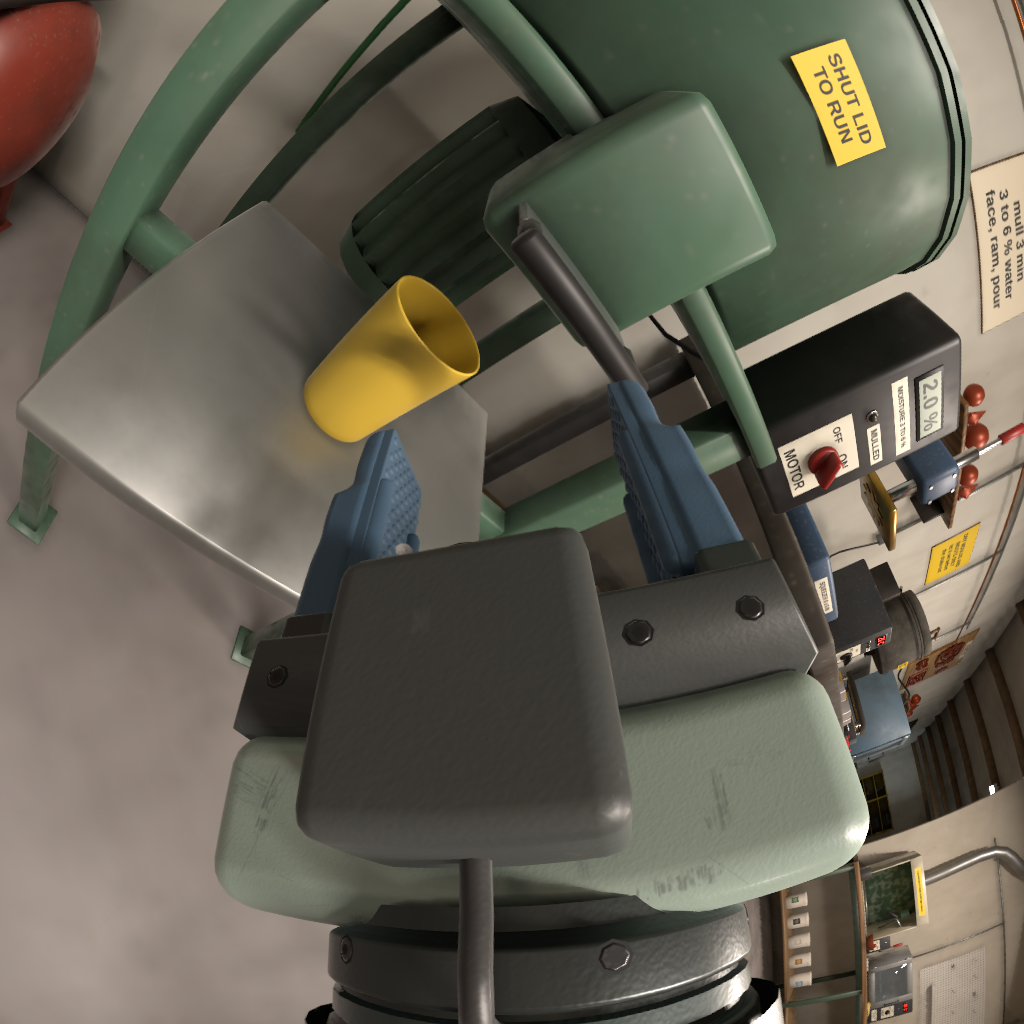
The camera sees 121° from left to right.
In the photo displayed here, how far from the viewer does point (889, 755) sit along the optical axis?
7813 millimetres

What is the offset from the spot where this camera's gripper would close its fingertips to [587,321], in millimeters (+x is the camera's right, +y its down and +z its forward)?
(28, -44, 4)

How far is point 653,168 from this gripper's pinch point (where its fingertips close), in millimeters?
137

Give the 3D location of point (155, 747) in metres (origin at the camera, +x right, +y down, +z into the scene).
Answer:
(-0.551, 0.364, 0.541)

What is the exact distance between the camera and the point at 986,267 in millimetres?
685

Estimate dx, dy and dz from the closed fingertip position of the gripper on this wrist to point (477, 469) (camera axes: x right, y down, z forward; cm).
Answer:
(-3.1, -1.6, 28.9)

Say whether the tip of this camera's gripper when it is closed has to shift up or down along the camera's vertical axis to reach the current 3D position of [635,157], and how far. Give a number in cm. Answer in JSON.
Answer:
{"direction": "up", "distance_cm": 12.5}

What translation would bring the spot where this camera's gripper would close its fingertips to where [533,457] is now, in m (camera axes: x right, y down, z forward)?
(0.051, -0.103, 0.958)

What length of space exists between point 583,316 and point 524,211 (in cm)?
5.4

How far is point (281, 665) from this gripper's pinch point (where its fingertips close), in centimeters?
10.3

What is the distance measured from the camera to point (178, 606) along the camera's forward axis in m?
0.678

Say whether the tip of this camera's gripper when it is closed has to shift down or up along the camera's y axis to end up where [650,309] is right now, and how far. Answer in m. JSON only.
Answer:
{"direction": "up", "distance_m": 0.076}

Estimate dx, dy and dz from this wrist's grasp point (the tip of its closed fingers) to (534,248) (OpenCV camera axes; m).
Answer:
(0.009, -0.062, -0.016)

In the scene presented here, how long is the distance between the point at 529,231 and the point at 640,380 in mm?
73

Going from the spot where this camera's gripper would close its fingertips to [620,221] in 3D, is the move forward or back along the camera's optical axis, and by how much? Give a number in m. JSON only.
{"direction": "forward", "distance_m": 0.027}

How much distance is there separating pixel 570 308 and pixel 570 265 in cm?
4.7

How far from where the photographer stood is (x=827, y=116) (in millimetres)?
158

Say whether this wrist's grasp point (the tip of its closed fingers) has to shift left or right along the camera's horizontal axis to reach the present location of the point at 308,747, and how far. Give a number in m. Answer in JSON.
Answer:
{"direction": "left", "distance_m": 0.019}

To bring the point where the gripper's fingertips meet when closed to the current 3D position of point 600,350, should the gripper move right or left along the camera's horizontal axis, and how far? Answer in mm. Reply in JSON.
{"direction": "right", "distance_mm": 34}

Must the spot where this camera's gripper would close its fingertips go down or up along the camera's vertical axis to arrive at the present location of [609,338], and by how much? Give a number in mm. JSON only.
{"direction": "up", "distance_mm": 40}
